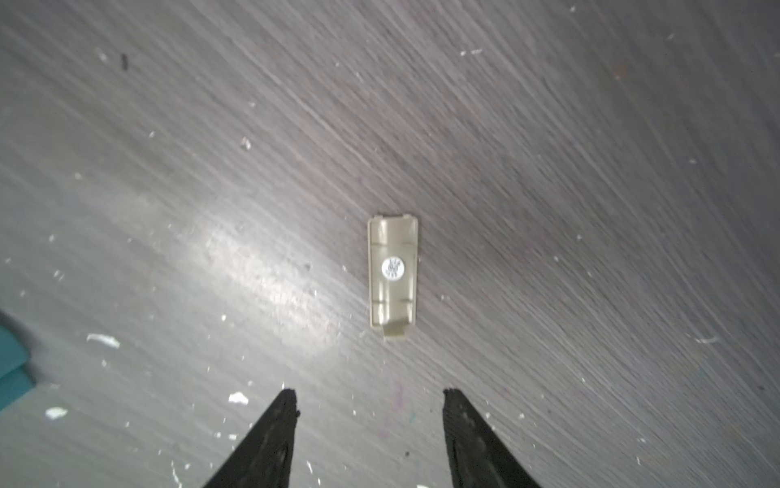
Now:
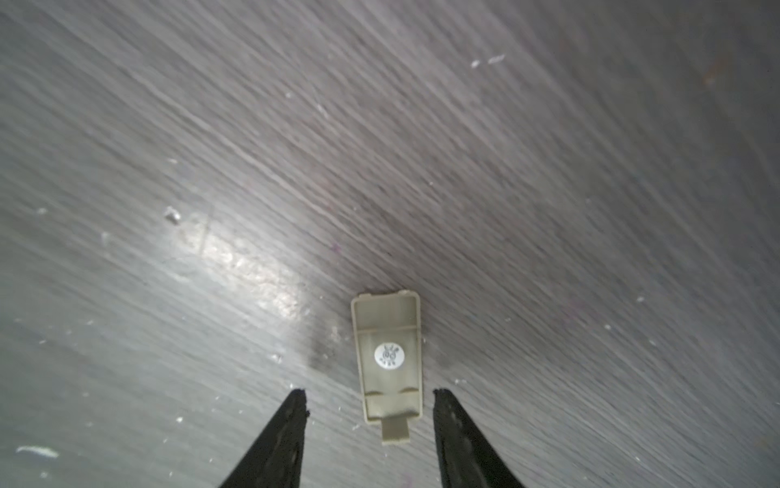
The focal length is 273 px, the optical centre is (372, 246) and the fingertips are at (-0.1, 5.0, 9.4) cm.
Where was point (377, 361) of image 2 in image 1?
[383, 272]
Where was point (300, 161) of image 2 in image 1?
[341, 112]
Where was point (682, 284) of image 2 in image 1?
[608, 227]
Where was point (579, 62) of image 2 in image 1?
[531, 57]
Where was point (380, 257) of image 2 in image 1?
[391, 188]
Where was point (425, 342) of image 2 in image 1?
[420, 261]
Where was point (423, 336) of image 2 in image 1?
[419, 256]
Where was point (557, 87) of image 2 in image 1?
[516, 73]
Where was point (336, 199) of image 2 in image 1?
[363, 142]
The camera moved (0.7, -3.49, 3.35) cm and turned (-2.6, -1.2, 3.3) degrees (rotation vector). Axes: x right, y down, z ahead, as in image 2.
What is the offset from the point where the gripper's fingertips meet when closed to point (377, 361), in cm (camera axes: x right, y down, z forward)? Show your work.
Match in image 1: (383, 272)
Lens distortion: small
Corrected for the turn = (383, 272) rotated by (2.6, 1.2, -3.3) degrees = (390, 259)
Disparity in y = 259 - 361 = -102 px
Pixels from centre = 259 - 246 = 13 px
Depth = (focal length * move down - pixels from centre * move ahead) / disparity = (273 * (-3.49) - 13 * 3.35) / (-102) = (-952.77 - 43.55) / (-102) = -996.32 / (-102) = 9.8 cm
Right of the camera ~ 0.2 cm
Down from the camera ~ 3.8 cm
Offset = (right, down, depth) - fingertips = (0.2, 3.8, 9.8) - (-0.1, 5.0, 9.4) = (0.3, -1.2, 0.4) cm
Between the fingers? maybe
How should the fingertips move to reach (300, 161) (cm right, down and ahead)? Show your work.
Match in image 1: (341, 112)
Lens distortion: small, but non-square pixels can throw off triangulation
Estimated depth ~ 8.1 cm
Right of the camera = (x - centre x) * depth / focal length = (300 - 372) * 8.1 / 273 = -2.1 cm
Down from the camera = (y - centre y) * depth / focal length = (161 - 246) * 8.1 / 273 = -2.5 cm
Offset = (right, down, depth) - fingertips = (-2.1, -2.5, 8.1) - (-0.1, 5.0, 9.4) = (-2.0, -7.5, -1.3) cm
Between the fingers? no
